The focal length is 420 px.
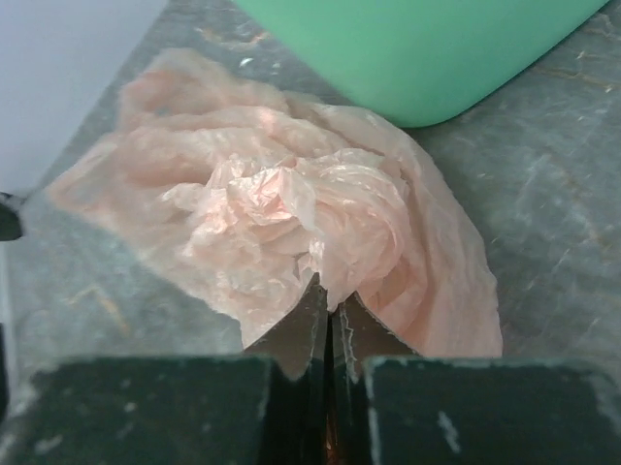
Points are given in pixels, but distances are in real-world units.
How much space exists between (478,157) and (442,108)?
1.21 inches

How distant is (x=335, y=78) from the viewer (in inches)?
7.62

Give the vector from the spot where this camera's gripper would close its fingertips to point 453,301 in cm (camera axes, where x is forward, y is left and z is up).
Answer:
(2.2, -5.2, -1.2)

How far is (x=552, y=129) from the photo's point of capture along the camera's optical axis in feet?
0.62

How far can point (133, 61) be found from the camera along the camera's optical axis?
470 millimetres

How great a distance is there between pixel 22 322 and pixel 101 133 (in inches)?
8.57

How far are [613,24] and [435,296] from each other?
15.1cm

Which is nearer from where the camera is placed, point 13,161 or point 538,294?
point 538,294

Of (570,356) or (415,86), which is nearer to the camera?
(570,356)

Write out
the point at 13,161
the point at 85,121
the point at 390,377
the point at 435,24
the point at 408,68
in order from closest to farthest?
the point at 390,377 → the point at 435,24 → the point at 408,68 → the point at 85,121 → the point at 13,161

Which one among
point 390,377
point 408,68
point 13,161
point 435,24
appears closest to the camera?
point 390,377

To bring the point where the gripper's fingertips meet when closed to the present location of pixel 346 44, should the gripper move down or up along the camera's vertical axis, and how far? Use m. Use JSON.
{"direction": "up", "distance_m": 0.090}

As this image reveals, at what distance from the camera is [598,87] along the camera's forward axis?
18.1 cm

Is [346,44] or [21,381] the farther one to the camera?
[21,381]

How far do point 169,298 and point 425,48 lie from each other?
0.830 ft

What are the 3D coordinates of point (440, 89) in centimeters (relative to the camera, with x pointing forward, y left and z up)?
(19.1, -6.0, 6.6)

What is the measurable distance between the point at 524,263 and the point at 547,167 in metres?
0.05

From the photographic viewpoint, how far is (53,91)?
54.5cm

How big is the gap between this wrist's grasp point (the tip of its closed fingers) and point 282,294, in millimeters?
43

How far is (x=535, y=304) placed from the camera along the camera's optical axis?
0.572 ft

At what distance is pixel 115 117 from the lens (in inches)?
17.99

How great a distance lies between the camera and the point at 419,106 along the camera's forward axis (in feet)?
0.67

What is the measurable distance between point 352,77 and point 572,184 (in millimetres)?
108

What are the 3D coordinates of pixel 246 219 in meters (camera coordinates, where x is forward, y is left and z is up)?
(0.186, 0.027, 0.006)

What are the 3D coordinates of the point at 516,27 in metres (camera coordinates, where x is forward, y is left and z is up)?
(0.168, -0.086, 0.085)

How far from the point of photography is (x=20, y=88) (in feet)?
1.73

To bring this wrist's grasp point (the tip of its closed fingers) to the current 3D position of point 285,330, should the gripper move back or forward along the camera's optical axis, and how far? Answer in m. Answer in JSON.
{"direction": "back", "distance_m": 0.059}
